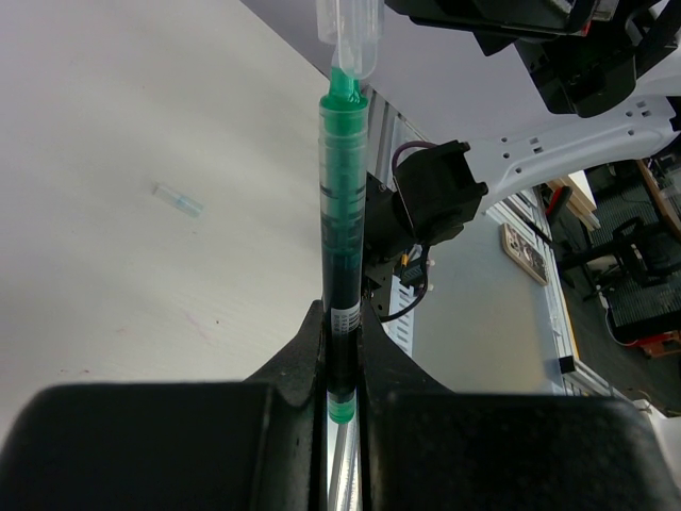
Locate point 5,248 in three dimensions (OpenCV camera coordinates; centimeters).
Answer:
(-21.3, -0.6, 25.8)

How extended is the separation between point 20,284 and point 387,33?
0.563 metres

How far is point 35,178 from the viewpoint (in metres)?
0.286

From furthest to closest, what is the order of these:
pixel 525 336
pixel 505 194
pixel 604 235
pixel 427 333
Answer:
1. pixel 604 235
2. pixel 525 336
3. pixel 427 333
4. pixel 505 194

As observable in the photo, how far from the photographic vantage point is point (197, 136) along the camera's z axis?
1.308ft

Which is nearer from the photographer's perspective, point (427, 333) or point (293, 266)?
point (293, 266)

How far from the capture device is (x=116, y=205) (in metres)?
0.317

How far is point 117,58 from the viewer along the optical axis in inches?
14.66

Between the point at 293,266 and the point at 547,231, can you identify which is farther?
the point at 547,231

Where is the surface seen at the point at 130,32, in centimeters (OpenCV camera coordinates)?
(-20.7, -21.5, 39.5)

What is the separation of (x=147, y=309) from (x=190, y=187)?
0.121 metres

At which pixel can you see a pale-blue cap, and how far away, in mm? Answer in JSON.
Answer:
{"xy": [178, 198], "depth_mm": 356}

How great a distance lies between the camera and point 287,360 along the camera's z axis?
0.096 metres

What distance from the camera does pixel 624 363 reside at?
368.4 centimetres

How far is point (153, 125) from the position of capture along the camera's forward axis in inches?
14.56

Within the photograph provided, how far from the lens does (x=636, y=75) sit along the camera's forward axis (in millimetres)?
238

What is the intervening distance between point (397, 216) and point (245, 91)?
225 millimetres

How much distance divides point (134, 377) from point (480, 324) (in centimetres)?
47.7

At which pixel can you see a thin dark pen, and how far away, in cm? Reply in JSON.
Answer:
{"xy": [343, 224], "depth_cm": 9.1}
